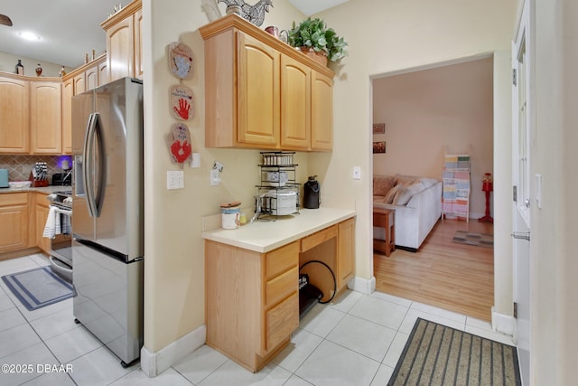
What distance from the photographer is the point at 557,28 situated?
75cm

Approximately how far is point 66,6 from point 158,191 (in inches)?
99.8

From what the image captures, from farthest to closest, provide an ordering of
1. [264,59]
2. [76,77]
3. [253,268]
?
[76,77] → [264,59] → [253,268]

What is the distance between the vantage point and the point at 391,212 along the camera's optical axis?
391cm

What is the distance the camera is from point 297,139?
2.36 m

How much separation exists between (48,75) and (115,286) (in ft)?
14.3

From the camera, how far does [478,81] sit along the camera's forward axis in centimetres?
575

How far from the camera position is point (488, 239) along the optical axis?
471 cm

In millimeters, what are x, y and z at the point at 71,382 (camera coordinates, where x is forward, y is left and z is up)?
(1626, 1252, -1093)

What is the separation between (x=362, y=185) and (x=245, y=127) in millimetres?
1401

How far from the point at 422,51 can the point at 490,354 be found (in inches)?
92.2

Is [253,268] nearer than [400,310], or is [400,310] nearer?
[253,268]

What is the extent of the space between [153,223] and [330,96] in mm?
2028

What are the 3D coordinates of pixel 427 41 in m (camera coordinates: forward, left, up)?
(2.37, -1.17, 1.28)

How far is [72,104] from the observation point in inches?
83.2

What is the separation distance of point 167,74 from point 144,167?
1.91 ft

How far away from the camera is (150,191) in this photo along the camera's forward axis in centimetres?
167

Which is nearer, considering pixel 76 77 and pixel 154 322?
pixel 154 322

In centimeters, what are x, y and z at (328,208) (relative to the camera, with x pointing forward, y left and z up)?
(293, -41, -16)

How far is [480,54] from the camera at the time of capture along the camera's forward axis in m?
2.17

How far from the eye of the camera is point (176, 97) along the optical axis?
1.76 m

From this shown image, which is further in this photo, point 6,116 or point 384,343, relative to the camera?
point 6,116

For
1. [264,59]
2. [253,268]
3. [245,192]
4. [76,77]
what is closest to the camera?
[253,268]
